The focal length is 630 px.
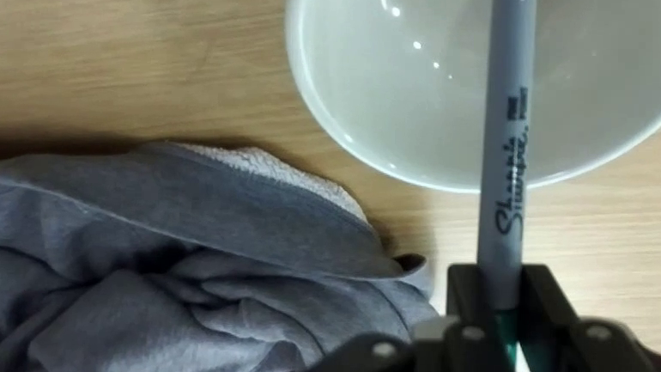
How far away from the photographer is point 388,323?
322mm

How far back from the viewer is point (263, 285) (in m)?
0.307

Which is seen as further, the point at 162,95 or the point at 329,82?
the point at 162,95

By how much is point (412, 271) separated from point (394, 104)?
114 millimetres

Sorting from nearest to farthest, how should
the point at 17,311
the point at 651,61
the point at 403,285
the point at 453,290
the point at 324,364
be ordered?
the point at 324,364 < the point at 453,290 < the point at 651,61 < the point at 403,285 < the point at 17,311

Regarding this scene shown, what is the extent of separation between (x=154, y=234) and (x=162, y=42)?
0.365ft

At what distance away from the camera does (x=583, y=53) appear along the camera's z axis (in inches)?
9.48

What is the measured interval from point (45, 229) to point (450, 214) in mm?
215

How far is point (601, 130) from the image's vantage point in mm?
218

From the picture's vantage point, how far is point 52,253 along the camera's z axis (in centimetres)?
35.8

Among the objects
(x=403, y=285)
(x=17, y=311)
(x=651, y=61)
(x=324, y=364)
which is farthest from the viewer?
(x=17, y=311)

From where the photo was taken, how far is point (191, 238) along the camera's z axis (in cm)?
29.5

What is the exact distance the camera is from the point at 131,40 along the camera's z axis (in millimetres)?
274

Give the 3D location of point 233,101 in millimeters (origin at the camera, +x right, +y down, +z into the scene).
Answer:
(-43, -38, 293)

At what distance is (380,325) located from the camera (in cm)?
31.8

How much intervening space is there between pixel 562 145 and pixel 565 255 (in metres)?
0.156

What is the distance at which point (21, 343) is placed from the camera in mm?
370

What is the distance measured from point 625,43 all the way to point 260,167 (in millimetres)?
163

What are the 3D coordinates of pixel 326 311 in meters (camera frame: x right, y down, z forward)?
(-0.002, 0.061, 0.301)

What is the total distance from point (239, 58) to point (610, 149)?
0.155m

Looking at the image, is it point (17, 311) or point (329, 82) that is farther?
point (17, 311)

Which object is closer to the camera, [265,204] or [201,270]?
[265,204]

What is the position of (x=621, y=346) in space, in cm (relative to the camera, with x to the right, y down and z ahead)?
(5.7, 3.1, 11.6)
